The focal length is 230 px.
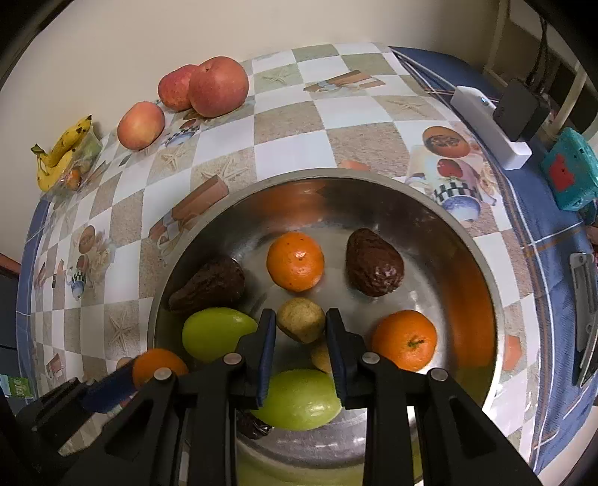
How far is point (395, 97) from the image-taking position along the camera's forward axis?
0.195 metres

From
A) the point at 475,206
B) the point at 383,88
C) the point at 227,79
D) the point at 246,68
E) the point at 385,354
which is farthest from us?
the point at 246,68

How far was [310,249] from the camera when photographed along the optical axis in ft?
0.441

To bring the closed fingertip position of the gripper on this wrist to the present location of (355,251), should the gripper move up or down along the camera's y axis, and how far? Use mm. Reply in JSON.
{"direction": "up", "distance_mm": 40}

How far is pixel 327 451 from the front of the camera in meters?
0.116

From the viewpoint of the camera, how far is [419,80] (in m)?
0.210

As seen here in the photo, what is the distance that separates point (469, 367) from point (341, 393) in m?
0.106

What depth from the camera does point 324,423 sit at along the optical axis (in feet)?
0.332

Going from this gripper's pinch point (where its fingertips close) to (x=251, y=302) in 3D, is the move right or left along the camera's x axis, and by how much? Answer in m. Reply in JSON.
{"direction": "left", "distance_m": 0.034}

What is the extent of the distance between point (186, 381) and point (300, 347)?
9.0cm

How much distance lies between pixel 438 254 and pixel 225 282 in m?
0.138

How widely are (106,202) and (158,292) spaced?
8.12 inches

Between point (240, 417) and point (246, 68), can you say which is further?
point (246, 68)

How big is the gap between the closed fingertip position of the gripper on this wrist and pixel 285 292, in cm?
3.0

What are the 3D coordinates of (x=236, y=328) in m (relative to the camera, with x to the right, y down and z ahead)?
(-0.035, 0.041, 0.123)

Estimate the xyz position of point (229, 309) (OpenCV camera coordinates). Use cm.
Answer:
(-4.2, 3.2, 13.3)

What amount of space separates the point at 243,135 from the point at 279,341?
19.0 centimetres

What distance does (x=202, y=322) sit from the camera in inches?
4.84

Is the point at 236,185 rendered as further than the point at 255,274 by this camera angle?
Yes

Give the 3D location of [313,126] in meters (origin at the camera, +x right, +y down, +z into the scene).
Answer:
(0.014, -0.120, 0.186)

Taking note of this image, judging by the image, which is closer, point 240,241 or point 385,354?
point 385,354

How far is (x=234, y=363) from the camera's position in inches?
2.90

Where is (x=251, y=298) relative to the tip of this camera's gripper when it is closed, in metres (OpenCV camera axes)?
(-0.034, -0.008, 0.028)

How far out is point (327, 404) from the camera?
0.101 meters

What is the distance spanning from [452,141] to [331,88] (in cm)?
15.4

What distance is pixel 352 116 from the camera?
183 millimetres

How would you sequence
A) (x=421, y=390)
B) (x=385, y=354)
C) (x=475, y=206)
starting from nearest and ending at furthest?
(x=421, y=390) → (x=385, y=354) → (x=475, y=206)
